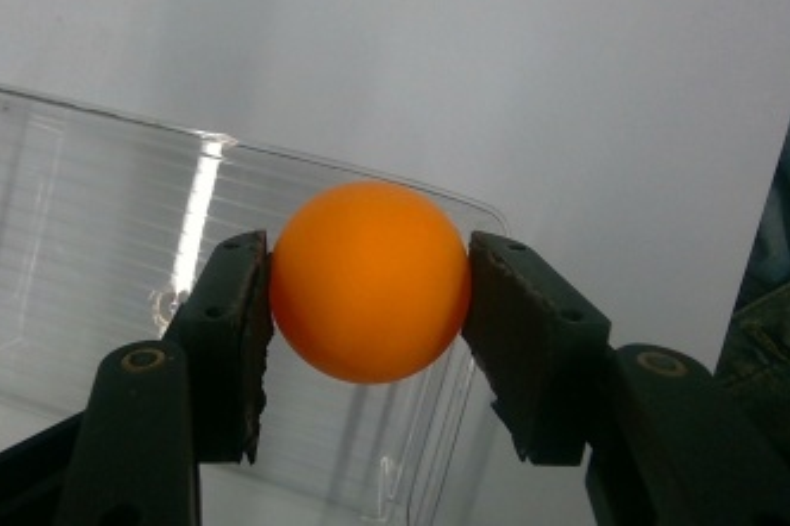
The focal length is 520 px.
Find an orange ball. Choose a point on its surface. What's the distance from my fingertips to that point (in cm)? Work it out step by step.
Where the fingertips would meet: pixel (367, 275), depth ≈ 11.4 cm
Orange ball: pixel (370, 270), depth ≈ 8.0 cm
Forward = object depth - fingertip depth = 8.0 - 11.4 = -3.4 cm
Right of the fingertips ≈ -0.2 cm
Down from the fingertips ≈ -0.3 cm
Straight-line distance = sqrt(forward^2 + right^2 + down^2) = sqrt((-3.4)^2 + (-0.2)^2 + (-0.3)^2) = 3.4 cm
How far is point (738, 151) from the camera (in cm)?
22.3
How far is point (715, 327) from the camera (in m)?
0.228
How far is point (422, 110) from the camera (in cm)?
24.0
